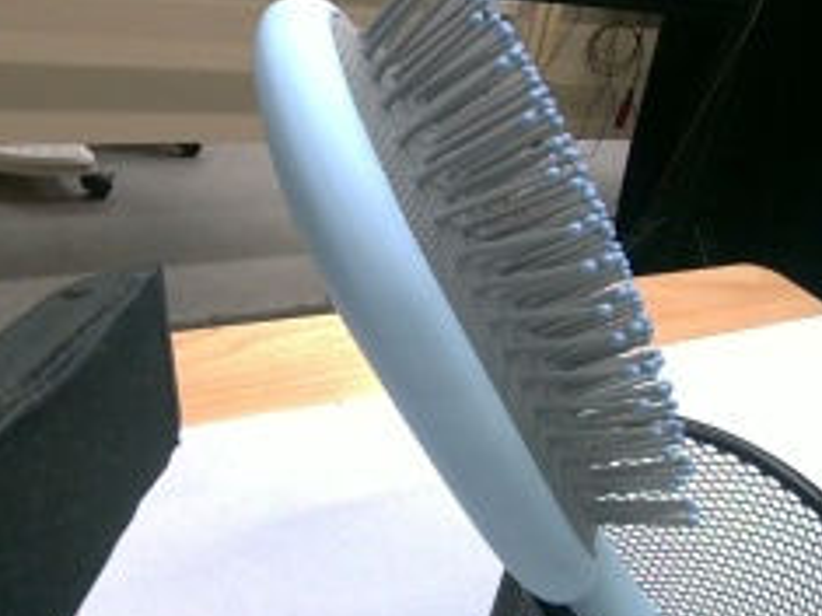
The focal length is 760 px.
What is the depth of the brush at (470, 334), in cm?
10.9
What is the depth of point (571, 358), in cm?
11.4
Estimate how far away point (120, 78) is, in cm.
122.7
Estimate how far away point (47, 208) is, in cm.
167.4
